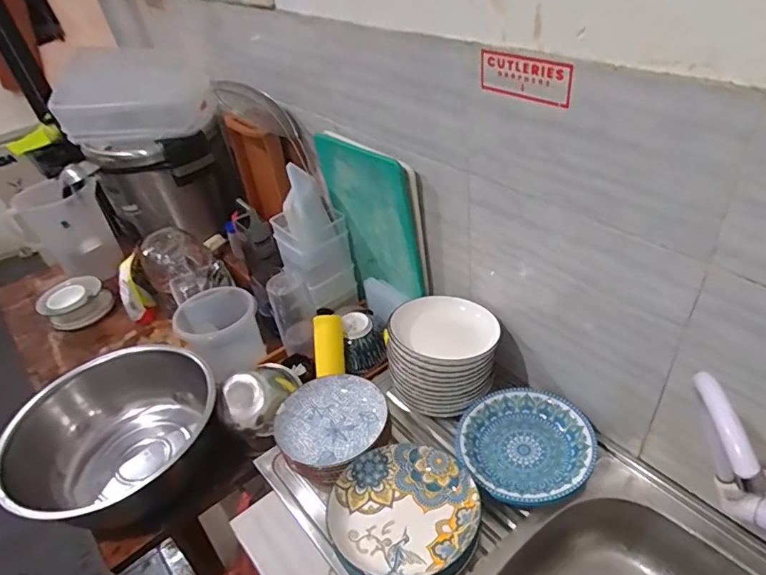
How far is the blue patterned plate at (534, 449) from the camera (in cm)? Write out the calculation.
Opposite edges: (455, 448), (598, 448)
True size ≈ 24.4 cm
Size in pixels = 598 - 455 = 143 px
Focal length ≈ 500 px
Distance = focal length * true size / size in pixels = 500 * 24.4 / 143 = 85.3 cm
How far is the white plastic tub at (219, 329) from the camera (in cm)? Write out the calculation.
Opposite edges: (202, 291), (239, 372)
True size ≈ 20.4 cm
Size in pixels = sqrt((239 - 202)^2 + (372 - 291)^2) = 89 px
Distance = focal length * true size / size in pixels = 500 * 20.4 / 89 = 114.6 cm
